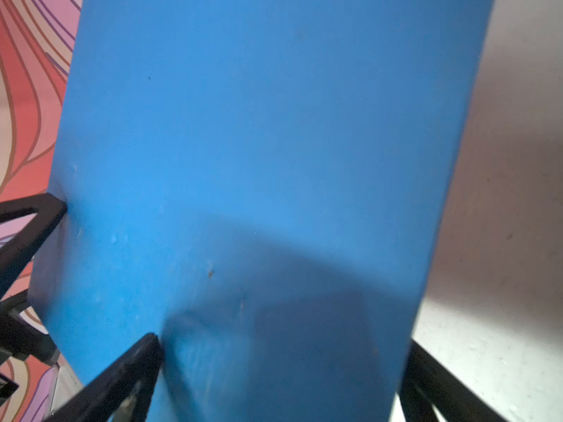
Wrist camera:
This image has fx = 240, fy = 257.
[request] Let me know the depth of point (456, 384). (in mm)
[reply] 67
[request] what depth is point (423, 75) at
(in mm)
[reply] 52
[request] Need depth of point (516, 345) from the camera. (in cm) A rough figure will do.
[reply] 13
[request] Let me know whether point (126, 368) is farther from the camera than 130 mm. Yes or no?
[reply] no
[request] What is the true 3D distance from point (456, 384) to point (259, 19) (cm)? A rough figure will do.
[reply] 12
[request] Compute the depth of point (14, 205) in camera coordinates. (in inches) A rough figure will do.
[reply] 6
